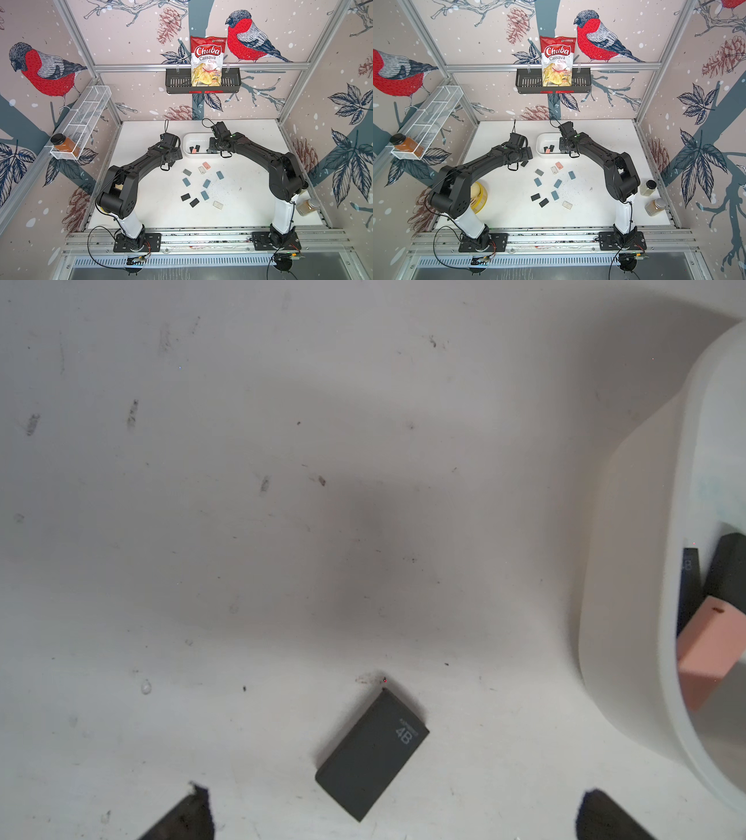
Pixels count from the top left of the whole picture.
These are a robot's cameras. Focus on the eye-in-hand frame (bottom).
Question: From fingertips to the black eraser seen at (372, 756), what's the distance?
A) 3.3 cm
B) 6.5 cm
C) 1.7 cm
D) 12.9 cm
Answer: B

